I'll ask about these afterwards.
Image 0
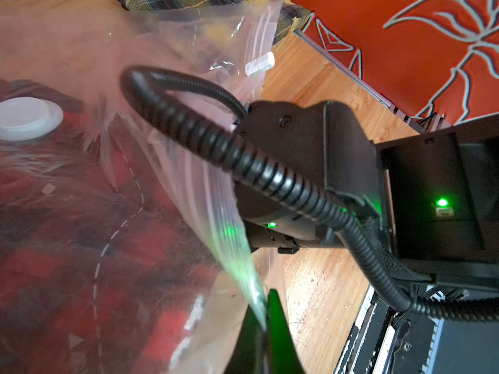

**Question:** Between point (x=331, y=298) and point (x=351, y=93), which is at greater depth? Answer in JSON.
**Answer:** {"estimate": "point (x=351, y=93)"}

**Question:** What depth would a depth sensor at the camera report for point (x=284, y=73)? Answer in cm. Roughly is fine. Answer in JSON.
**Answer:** {"estimate_cm": 40}

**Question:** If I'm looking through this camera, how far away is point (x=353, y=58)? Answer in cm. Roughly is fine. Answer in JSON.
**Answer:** {"estimate_cm": 48}

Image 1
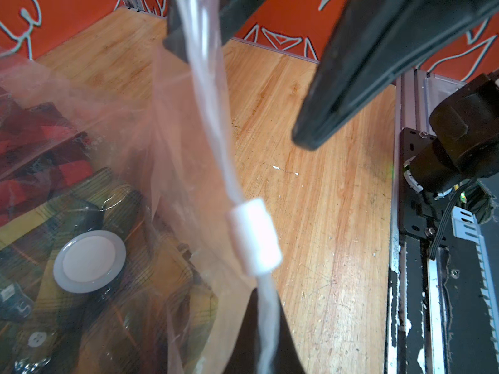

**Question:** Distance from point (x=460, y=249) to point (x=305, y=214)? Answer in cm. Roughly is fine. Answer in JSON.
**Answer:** {"estimate_cm": 22}

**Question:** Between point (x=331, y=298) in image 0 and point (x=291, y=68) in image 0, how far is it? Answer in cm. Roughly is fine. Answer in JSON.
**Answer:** {"estimate_cm": 39}

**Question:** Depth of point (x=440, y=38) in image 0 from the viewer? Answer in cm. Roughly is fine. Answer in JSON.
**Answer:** {"estimate_cm": 36}

